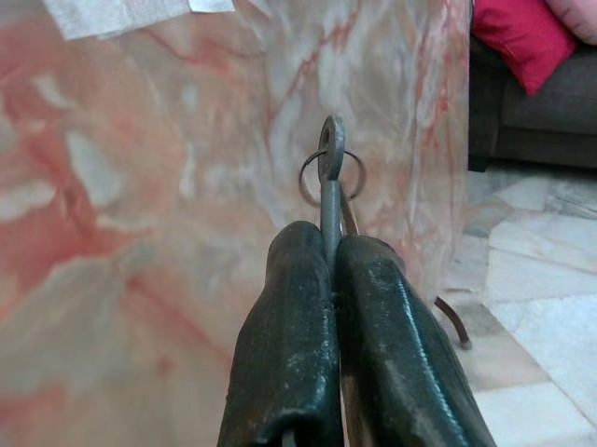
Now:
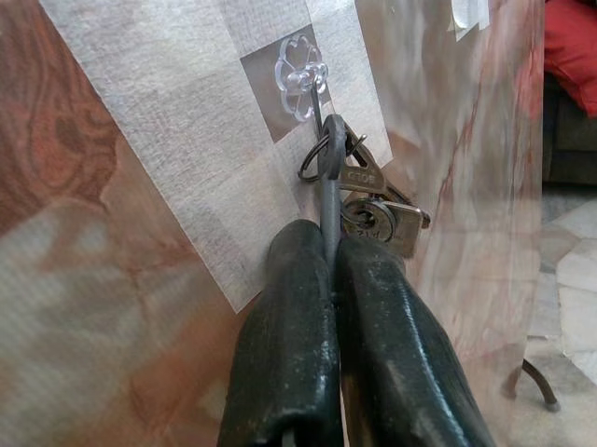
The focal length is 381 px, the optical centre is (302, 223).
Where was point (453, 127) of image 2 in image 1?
[312, 17]
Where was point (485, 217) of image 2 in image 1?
[363, 119]
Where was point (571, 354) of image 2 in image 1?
[489, 304]
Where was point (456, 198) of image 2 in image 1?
[316, 80]
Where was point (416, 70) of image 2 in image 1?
out of view
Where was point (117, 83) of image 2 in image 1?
out of view
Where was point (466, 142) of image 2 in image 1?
[332, 39]
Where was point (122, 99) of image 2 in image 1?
out of view
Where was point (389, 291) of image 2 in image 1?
on the gripper
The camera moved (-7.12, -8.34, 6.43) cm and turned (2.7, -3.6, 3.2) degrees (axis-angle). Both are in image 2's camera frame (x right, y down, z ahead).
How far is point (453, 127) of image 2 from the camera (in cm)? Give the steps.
Same point in image 1: (312, 17)
Lens distortion: small
With the camera's turn undone = (312, 17) rotated by (-2.7, 3.6, -3.2) degrees = (325, 38)
Shift in x = 325 - 453 = -128 px
Pixels from centre = 325 - 302 = 23 px
Depth = (focal length * move right - pixels from centre * move ahead) / shift = (381 * (-7.12) - 23 * 6.43) / (-128) = (-2712.72 - 147.89) / (-128) = -2860.61 / (-128) = 22.3 cm
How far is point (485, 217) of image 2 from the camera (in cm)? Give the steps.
Same point in image 1: (363, 119)
Lens distortion: small
With the camera's turn undone = (363, 119) rotated by (-2.7, 3.6, -3.2) degrees = (382, 133)
Shift in x = 382 - 485 = -103 px
Pixels from centre = 382 - 302 = 80 px
Depth = (focal length * move right - pixels from centre * move ahead) / shift = (381 * (-7.12) - 80 * 6.43) / (-103) = (-2712.72 - 514.4) / (-103) = -3227.12 / (-103) = 31.3 cm
